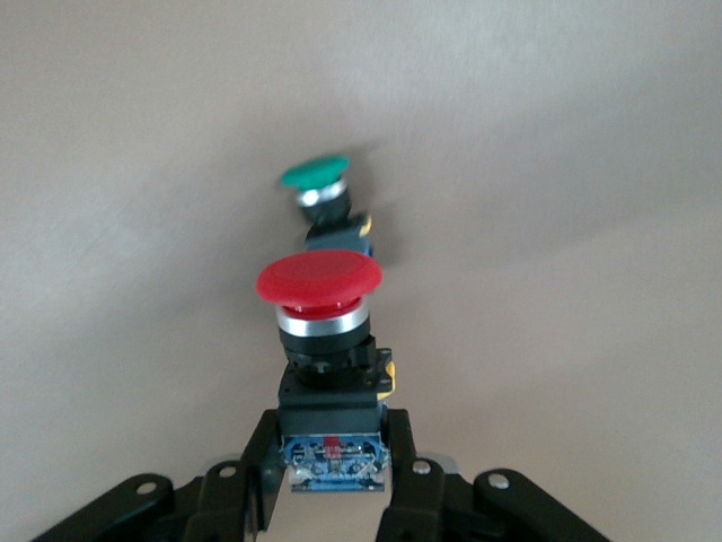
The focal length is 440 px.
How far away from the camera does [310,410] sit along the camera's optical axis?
14.3 cm

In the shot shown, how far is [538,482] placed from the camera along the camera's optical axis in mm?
343

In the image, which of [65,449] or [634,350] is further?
[65,449]

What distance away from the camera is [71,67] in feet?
0.798

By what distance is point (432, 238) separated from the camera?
27.3 centimetres

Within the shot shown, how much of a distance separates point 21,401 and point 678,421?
1.614 ft

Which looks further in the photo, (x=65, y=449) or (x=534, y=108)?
(x=65, y=449)

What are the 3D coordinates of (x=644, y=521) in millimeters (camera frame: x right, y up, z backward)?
(231, -204, -355)

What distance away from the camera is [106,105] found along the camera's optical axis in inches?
9.85

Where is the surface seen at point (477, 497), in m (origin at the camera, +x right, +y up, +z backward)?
(0.028, -0.055, -0.107)

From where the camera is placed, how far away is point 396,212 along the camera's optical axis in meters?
0.268

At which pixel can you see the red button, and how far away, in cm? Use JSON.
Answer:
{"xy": [322, 306], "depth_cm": 13.7}

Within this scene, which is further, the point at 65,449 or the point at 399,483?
the point at 65,449

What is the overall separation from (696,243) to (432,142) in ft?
0.583

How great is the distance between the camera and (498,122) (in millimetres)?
247

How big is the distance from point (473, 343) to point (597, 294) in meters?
0.086

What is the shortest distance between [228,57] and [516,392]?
0.285 meters

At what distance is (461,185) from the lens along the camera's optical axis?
261mm
